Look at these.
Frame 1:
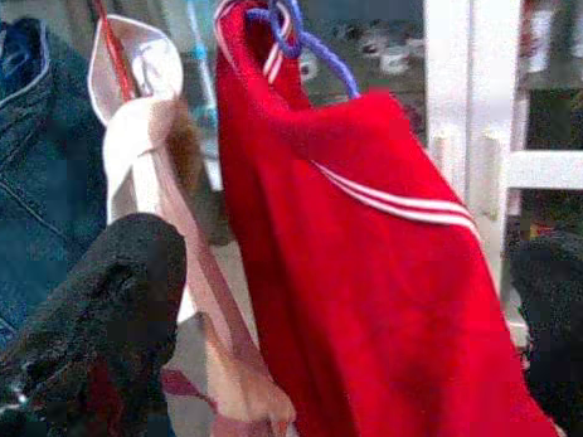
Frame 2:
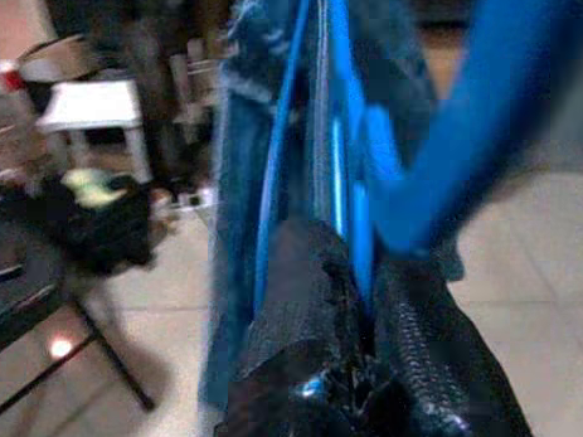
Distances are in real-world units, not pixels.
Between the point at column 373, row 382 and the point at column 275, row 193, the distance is 0.10 m.
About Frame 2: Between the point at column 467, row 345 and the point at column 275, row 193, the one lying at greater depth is the point at column 275, row 193.
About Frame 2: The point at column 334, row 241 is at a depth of 0.08 m.
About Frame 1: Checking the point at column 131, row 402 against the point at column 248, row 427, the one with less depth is the point at column 131, row 402.
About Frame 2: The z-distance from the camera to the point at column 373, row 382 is 0.06 m.
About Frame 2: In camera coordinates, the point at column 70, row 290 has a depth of 0.82 m.
